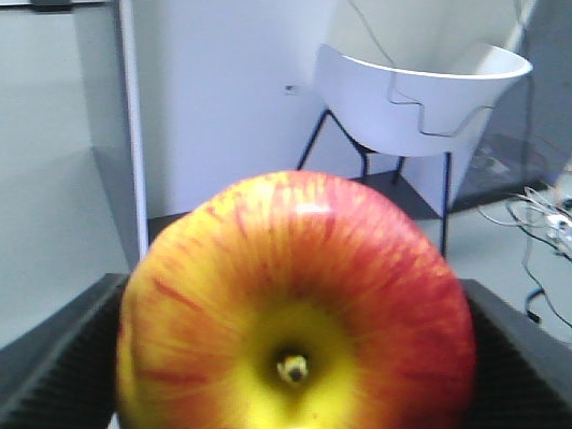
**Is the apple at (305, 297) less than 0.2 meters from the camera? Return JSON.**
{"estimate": true}

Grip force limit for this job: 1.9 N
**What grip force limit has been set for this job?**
1.9 N

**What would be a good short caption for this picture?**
Apple close to a wrist camera

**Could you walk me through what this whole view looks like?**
A red and yellow apple fills the lower middle of the view, very close to the camera, with dark, blurry shapes on either side of it. Behind it are pale grey panels and a white, curved piece of furniture on dark legs. Loose cables hang and trail along the right side.

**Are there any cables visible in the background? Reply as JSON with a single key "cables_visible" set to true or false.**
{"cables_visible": true}

